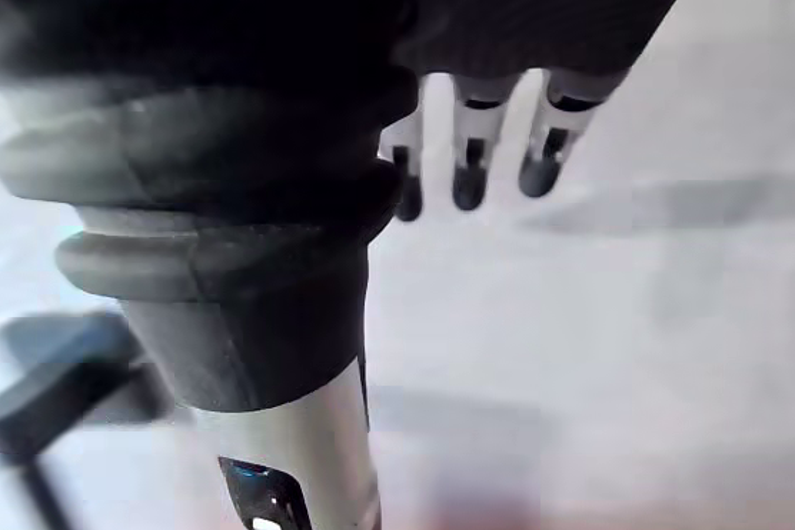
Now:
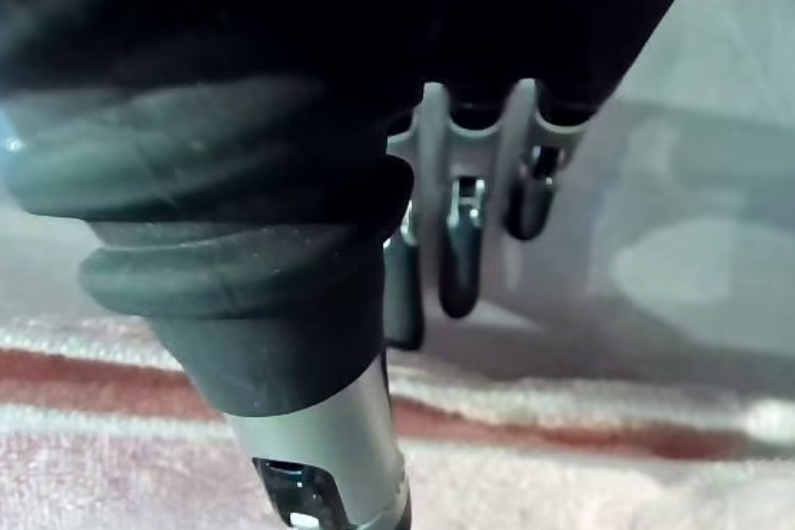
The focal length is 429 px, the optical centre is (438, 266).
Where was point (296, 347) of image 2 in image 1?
on the gripper
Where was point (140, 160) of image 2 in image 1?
on the gripper
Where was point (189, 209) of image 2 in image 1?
on the gripper
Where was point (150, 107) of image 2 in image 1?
on the gripper
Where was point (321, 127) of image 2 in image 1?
on the gripper
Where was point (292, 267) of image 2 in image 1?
on the gripper
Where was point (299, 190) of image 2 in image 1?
on the gripper
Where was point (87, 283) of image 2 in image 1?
on the gripper
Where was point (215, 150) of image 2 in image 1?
on the gripper
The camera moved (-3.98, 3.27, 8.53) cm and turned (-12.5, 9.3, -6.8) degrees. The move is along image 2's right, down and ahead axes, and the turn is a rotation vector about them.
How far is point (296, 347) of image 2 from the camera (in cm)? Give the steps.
Same point in image 1: it moves with the camera, so can't triangulate
Estimated depth ≈ 6.3 cm
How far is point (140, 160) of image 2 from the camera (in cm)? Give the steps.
Same point in image 1: it moves with the camera, so can't triangulate
Estimated depth ≈ 4.7 cm
